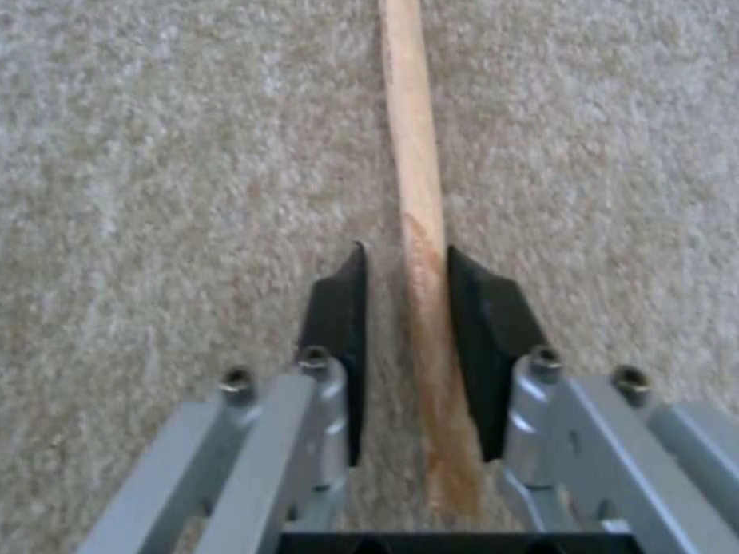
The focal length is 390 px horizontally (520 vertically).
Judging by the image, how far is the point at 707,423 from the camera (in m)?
0.065

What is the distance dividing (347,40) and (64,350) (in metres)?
0.126

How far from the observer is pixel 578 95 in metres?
0.158

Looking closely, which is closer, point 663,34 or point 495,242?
point 495,242

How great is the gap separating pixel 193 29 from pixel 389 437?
0.139 m

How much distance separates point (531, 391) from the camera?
0.076 meters

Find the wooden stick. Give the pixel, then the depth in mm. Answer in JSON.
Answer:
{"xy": [415, 153], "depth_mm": 129}

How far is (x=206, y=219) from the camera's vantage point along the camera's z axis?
0.411 ft

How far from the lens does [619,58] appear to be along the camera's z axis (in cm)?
16.7

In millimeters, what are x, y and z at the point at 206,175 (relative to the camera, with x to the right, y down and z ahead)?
(-55, -26, 131)

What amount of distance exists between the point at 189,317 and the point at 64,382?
3.5 cm

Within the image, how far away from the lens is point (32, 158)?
12.9 cm

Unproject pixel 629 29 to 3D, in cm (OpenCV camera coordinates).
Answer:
(12.0, -8.5, 17.3)

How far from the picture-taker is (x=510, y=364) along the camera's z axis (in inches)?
3.21

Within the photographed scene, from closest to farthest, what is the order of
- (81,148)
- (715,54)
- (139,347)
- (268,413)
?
(268,413)
(139,347)
(81,148)
(715,54)

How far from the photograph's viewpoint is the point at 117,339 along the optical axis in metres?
0.111

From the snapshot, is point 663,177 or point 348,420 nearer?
point 348,420

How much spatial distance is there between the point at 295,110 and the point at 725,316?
0.528 ft
